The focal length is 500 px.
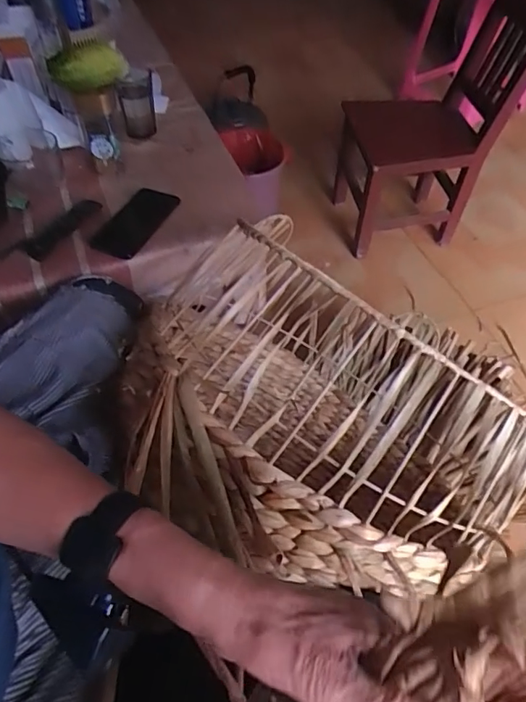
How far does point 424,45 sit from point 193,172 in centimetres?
142.8

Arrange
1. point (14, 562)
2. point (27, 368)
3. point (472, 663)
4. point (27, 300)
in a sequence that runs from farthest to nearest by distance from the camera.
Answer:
point (27, 300)
point (27, 368)
point (14, 562)
point (472, 663)

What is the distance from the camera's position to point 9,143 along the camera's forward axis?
835mm

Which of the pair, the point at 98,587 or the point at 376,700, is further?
the point at 98,587

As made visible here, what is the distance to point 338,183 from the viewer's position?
1.484m

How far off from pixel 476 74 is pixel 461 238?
0.393 metres

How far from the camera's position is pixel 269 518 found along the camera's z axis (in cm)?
46.2

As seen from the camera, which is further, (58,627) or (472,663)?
(58,627)

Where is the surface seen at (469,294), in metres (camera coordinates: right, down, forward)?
(0.598, -0.163, 1.441)

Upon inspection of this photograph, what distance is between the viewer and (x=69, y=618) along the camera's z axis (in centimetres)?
31.5

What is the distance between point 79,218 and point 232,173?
291 millimetres

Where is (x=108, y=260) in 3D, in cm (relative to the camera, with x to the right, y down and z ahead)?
(-23.5, -13.7, 75.7)

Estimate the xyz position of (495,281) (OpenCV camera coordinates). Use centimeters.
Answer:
(65.1, -19.3, 139.0)

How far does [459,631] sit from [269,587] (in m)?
0.103

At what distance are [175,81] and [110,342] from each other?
2.316 ft

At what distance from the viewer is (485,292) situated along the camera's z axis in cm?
141.6

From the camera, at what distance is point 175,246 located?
0.750 m

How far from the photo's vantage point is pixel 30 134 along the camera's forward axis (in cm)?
85.5

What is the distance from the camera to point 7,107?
0.829 m

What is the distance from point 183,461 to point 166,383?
79 millimetres

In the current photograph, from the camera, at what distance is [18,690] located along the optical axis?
361mm

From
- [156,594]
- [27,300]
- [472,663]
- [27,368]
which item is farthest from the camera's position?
[27,300]

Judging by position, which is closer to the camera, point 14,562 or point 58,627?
point 58,627
